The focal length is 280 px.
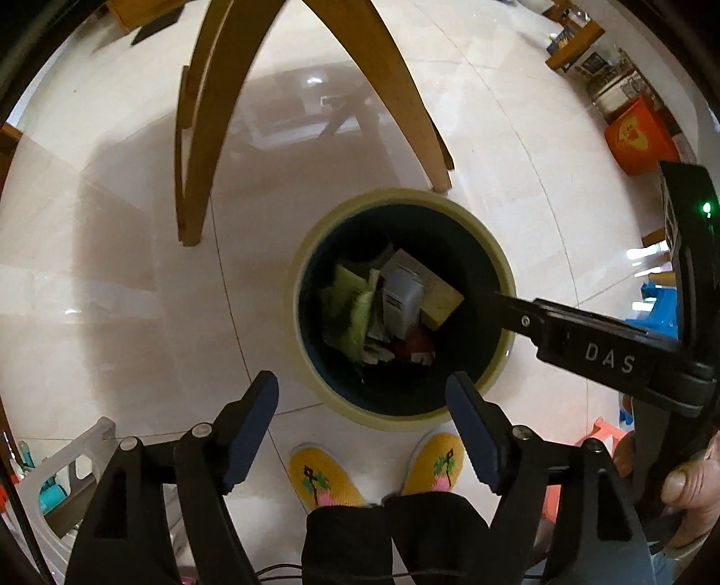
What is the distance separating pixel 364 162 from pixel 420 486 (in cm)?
64.5

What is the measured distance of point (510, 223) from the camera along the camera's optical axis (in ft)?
1.778

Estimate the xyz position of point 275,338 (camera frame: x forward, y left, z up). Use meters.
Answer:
(0.486, 0.153, -0.062)

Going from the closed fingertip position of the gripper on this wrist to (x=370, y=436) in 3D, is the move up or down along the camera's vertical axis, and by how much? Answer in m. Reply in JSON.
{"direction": "down", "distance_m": 0.220}

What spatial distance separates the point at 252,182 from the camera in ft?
1.601

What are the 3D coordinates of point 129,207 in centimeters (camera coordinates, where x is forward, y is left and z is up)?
(45.9, 54.7, 23.2)

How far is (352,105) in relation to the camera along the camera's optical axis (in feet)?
1.693

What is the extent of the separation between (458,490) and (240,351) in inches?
22.18

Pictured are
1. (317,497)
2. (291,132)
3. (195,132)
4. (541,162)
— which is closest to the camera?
(195,132)

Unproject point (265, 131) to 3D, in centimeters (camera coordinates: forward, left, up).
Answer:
(49.3, 20.3, 37.7)

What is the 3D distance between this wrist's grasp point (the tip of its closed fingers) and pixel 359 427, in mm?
412

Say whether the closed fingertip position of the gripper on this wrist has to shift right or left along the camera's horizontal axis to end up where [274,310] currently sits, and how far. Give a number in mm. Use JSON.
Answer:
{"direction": "left", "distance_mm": 154}

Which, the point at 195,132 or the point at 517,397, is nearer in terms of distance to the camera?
the point at 195,132

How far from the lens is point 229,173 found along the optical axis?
0.483 m

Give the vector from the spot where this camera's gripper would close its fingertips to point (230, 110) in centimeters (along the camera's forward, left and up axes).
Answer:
(4.3, 10.9, 19.9)

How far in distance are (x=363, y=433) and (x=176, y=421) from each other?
39.8cm

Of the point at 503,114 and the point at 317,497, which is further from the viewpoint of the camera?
the point at 503,114

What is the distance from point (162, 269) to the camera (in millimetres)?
466

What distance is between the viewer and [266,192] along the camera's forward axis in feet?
1.609

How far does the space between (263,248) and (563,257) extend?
0.700 m

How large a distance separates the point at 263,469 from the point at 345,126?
29.26 inches

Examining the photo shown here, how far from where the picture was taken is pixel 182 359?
0.466m

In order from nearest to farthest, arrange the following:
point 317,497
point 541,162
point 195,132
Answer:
point 195,132 < point 317,497 < point 541,162

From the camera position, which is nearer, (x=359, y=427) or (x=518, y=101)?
(x=359, y=427)

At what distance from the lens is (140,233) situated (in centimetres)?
46.1

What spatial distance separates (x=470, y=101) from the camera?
55.1cm

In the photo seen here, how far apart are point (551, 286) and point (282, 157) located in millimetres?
672
